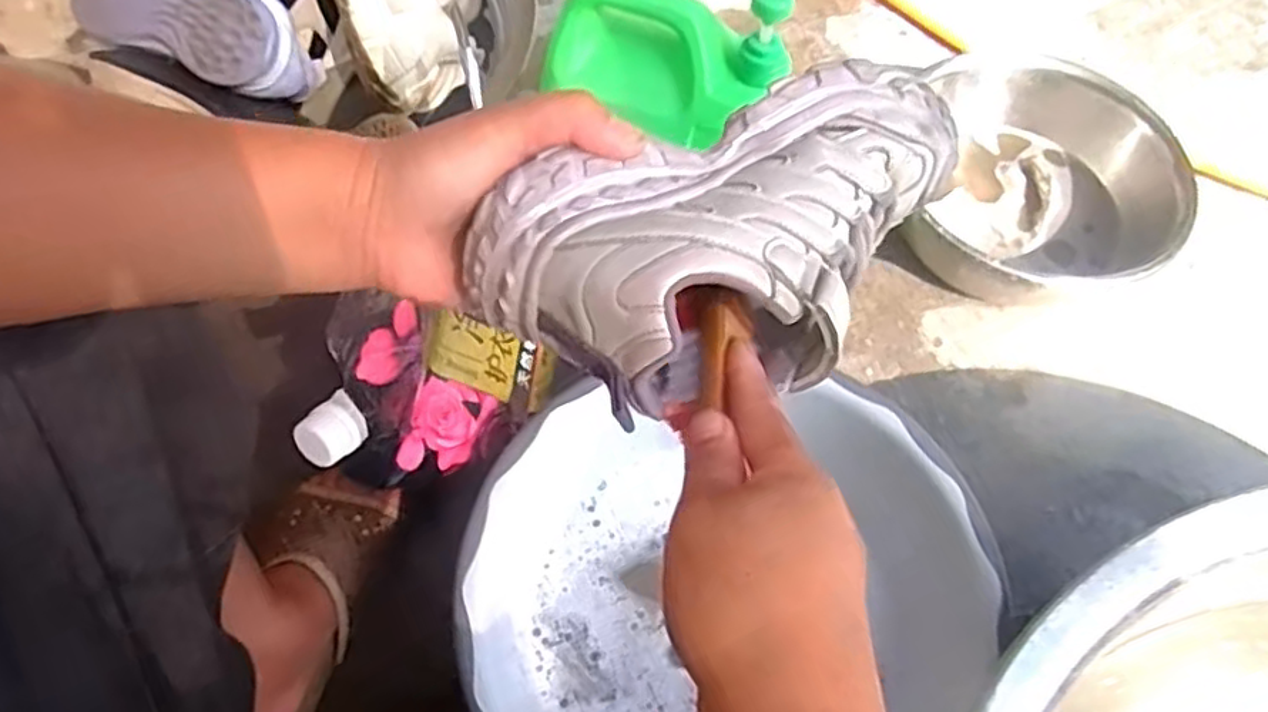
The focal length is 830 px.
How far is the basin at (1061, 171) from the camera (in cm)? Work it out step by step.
Edges: (901, 224), (1194, 224)
Actual size ≈ 29.1 cm
Size in pixels = 1194 − 901 = 293 px
Depth = focal length × actual size ÷ size in pixels = 830 × 29.1 ÷ 293 = 82.4 cm
